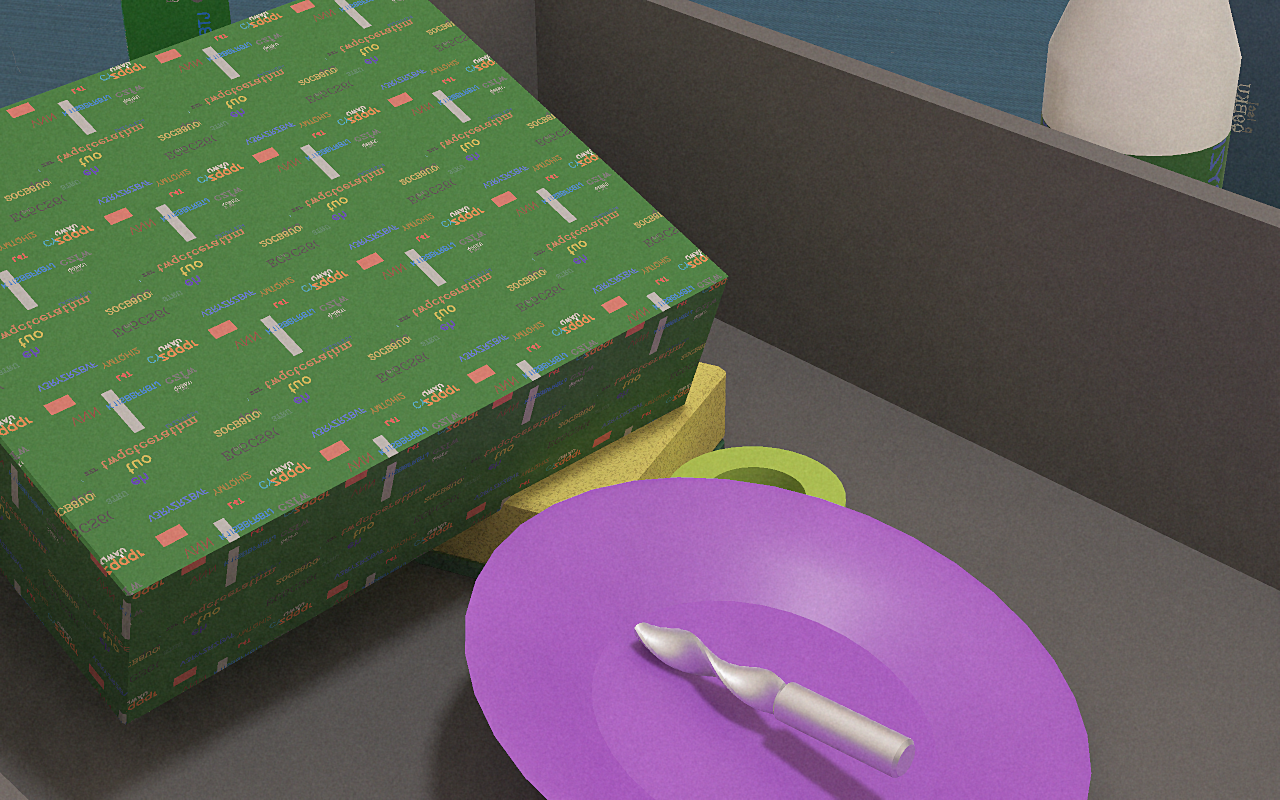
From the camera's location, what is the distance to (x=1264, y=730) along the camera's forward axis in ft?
1.905

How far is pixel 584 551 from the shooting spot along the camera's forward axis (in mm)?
587

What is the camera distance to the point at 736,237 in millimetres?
763

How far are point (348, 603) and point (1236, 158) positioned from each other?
354 millimetres

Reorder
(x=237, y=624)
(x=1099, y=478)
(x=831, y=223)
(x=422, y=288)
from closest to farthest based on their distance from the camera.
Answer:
(x=237, y=624) → (x=422, y=288) → (x=1099, y=478) → (x=831, y=223)

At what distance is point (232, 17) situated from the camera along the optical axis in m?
1.272

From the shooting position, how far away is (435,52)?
66.4 cm

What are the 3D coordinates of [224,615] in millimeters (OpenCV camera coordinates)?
(-110, 57, 548)

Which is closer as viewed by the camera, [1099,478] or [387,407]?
[387,407]

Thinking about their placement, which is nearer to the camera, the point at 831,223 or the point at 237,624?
the point at 237,624

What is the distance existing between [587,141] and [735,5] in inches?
15.82

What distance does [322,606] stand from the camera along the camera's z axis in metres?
0.585

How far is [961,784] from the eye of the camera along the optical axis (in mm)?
553

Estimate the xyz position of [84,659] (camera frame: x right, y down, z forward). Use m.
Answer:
(-0.148, 0.069, 0.552)

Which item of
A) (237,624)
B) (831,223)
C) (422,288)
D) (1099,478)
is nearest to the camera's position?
(237,624)

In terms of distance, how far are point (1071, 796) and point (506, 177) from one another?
24.8 centimetres

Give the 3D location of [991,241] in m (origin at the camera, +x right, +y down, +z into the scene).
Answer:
(0.114, -0.051, 0.672)

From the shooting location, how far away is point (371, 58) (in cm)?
65.6

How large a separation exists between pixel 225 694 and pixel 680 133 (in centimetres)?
28.3

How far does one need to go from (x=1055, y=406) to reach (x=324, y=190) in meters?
0.247

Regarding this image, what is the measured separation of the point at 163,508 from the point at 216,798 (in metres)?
0.087

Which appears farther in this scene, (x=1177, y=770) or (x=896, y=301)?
(x=896, y=301)

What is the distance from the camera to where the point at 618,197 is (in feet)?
2.092
